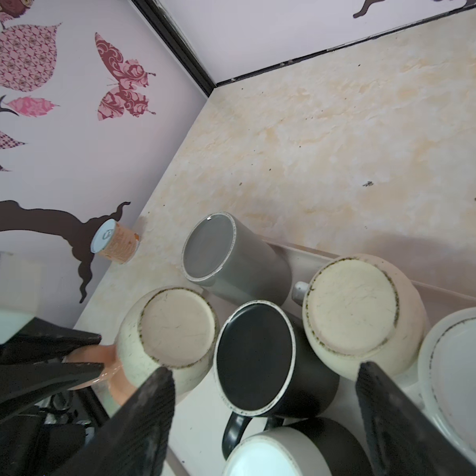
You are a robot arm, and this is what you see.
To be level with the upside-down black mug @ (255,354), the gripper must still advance 3.4 inches.
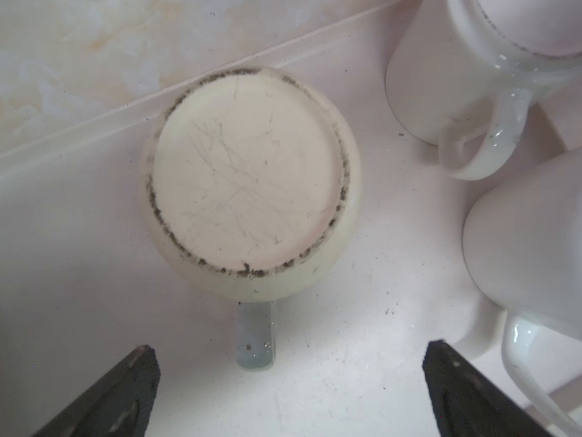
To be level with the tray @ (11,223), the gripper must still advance 3.7 inches.
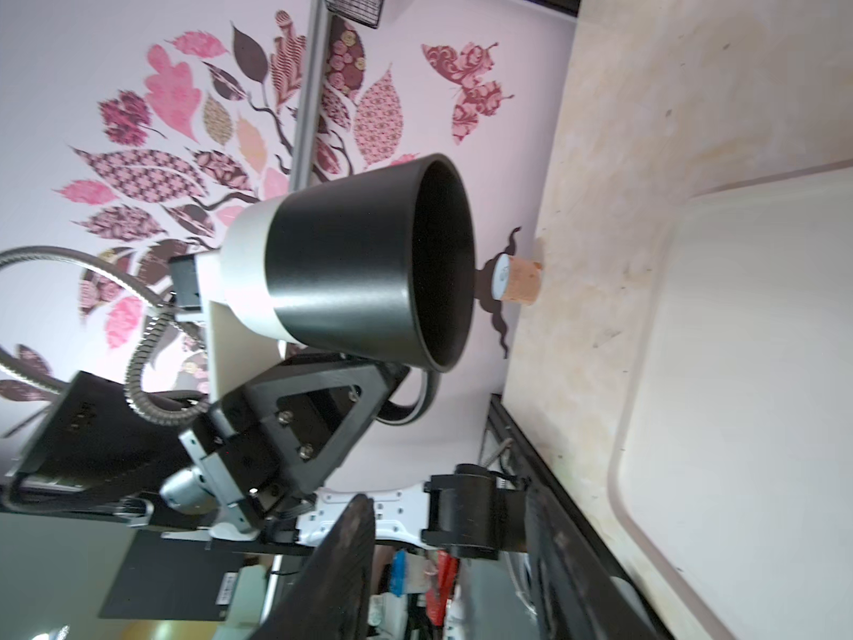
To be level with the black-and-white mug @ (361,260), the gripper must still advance 2.5 inches.
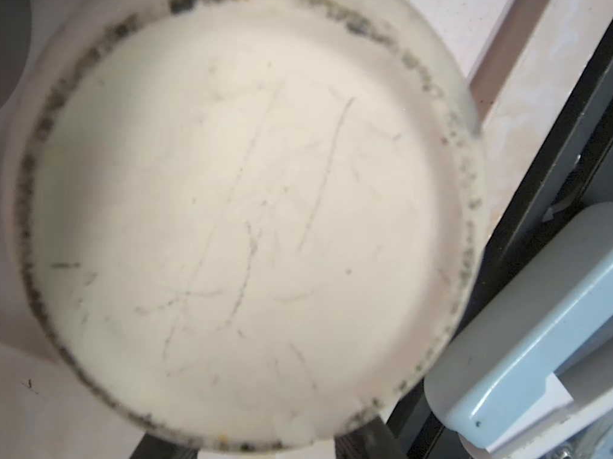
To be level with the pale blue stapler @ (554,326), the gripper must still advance 1.8 inches.
